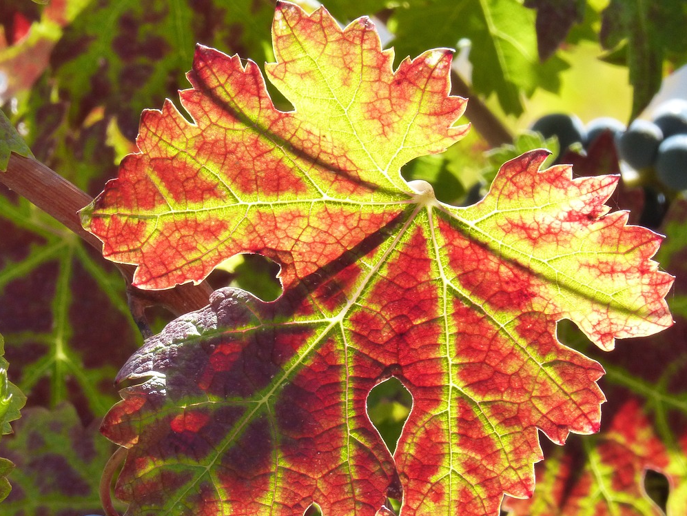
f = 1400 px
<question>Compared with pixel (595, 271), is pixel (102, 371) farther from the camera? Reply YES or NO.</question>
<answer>YES</answer>
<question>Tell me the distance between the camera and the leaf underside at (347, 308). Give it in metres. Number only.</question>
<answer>0.288</answer>
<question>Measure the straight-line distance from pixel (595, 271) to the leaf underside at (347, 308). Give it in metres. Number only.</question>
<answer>0.050</answer>
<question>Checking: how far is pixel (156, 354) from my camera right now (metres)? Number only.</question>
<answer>0.274</answer>
